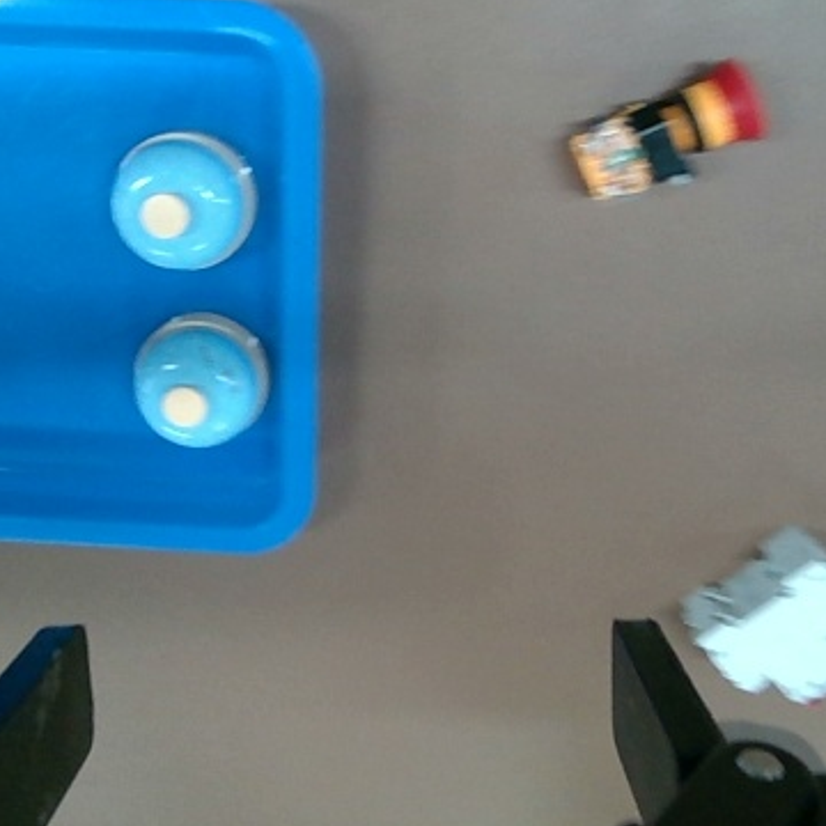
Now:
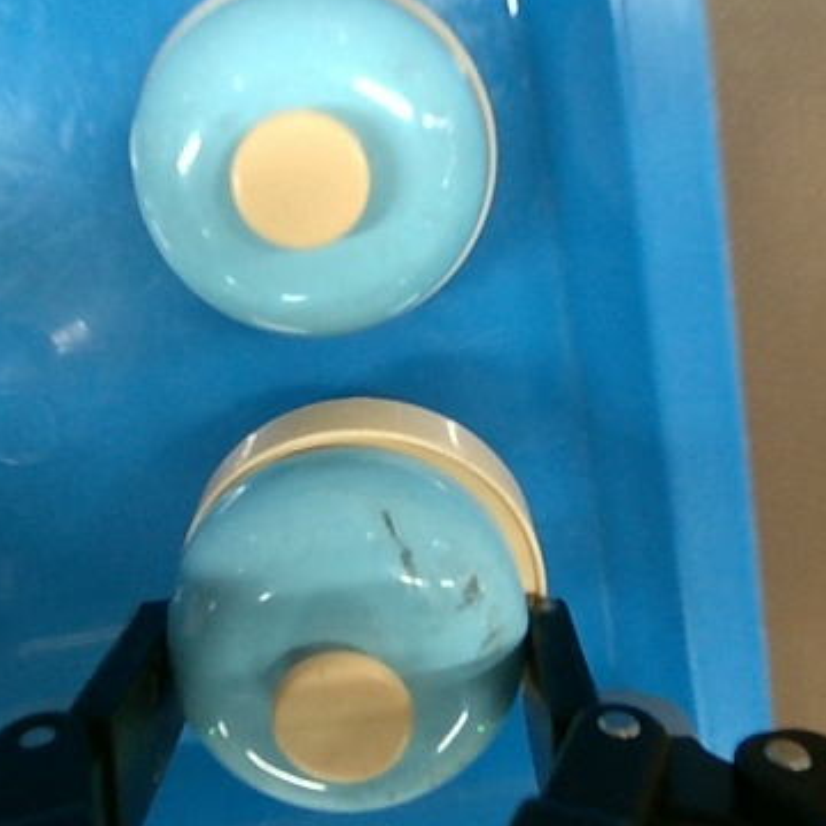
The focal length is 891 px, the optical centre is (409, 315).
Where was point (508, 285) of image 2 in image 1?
[255, 265]
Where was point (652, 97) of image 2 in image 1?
[295, 212]
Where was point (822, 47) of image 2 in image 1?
[394, 201]
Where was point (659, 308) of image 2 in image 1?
[289, 286]
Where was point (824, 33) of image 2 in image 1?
[396, 196]
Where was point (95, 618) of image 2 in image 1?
[58, 364]
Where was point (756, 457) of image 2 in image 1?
[348, 360]
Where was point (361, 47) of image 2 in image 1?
[197, 174]
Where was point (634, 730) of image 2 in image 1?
on the gripper
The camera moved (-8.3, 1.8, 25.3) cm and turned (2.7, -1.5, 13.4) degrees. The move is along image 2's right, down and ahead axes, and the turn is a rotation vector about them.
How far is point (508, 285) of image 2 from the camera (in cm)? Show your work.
Match in image 1: (255, 265)
Lens distortion: small
Without the rotation = (255, 265) rotated by (-2.7, 1.5, -13.4) degrees = (276, 341)
Shift in x = 276 - 508 = -232 px
Pixels from centre = 276 - 409 = -133 px
Depth = (focal length * move right - pixels from centre * move ahead) / shift = (891 * (-8.3) - (-133) * 25.3) / (-232) = (-7395.3 - (-3364.9)) / (-232) = -4030.4 / (-232) = 17.4 cm
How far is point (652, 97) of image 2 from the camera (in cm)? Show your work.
Match in image 1: (295, 212)
Lens distortion: small
Without the rotation = (295, 212) rotated by (-2.7, 1.5, -13.4) degrees = (303, 281)
Shift in x = 303 - 652 = -349 px
Pixels from centre = 303 - 409 = -106 px
Depth = (focal length * move right - pixels from centre * move ahead) / shift = (891 * (-8.3) - (-106) * 25.3) / (-349) = (-7395.3 - (-2681.8)) / (-349) = -4713.5 / (-349) = 13.5 cm
